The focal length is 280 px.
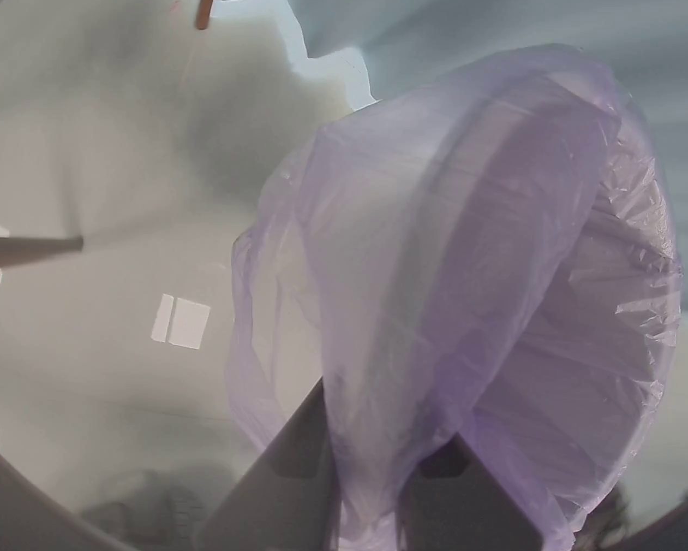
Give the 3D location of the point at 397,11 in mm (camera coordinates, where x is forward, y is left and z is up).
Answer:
(321, -81, 415)

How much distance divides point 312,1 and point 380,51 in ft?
0.53

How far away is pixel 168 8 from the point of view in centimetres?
29.8

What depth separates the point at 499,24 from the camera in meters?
0.26

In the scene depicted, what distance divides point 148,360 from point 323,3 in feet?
2.14

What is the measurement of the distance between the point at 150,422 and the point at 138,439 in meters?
0.05

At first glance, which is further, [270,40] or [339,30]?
[270,40]

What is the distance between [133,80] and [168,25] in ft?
0.38

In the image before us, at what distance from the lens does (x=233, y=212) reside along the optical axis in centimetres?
45.8

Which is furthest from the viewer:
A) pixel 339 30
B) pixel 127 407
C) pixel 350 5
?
pixel 127 407

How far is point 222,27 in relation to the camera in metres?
0.36

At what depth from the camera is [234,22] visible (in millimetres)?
365

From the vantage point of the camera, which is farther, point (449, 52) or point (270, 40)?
point (270, 40)

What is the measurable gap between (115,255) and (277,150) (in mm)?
324

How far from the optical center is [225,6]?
34.5 cm

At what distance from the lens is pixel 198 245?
43.7 cm

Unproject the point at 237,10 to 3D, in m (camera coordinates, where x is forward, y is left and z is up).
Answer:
(0.359, 0.210, 0.472)

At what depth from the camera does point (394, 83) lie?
455mm

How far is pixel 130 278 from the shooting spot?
386 mm

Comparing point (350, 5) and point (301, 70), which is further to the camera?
point (301, 70)

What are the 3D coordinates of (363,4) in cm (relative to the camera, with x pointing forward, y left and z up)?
(28.0, -2.1, 37.4)

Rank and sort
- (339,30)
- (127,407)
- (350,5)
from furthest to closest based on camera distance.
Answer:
1. (127,407)
2. (339,30)
3. (350,5)

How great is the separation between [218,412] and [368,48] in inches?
30.28
